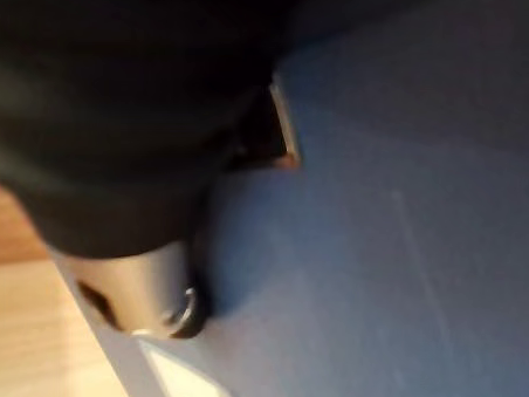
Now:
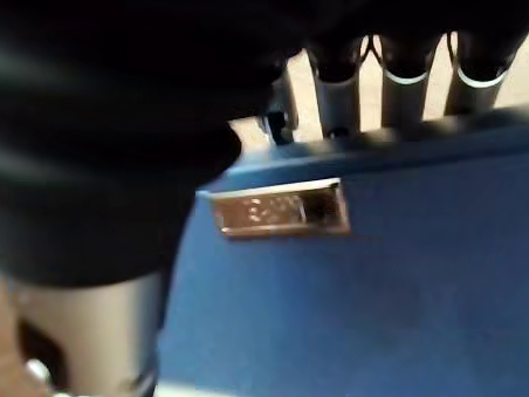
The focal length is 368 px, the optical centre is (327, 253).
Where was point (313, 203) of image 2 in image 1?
moved
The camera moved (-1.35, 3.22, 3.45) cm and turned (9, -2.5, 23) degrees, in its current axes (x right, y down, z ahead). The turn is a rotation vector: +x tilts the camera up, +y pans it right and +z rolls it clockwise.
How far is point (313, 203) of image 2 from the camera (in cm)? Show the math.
Match in image 1: it moved, so can't triangulate
Depth ≈ 14.3 cm
